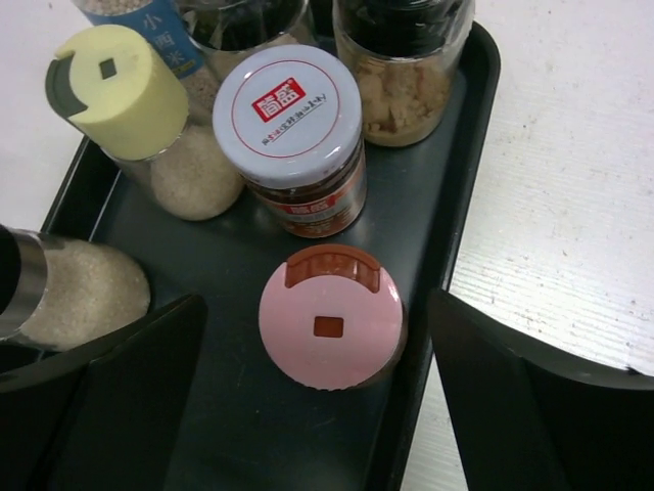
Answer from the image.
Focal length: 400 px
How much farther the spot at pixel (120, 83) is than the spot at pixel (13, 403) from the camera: 4 inches.
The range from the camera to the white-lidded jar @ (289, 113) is 6 inches.
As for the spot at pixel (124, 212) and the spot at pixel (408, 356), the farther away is the spot at pixel (124, 212).
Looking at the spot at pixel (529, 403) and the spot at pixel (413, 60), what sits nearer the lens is the spot at pixel (529, 403).
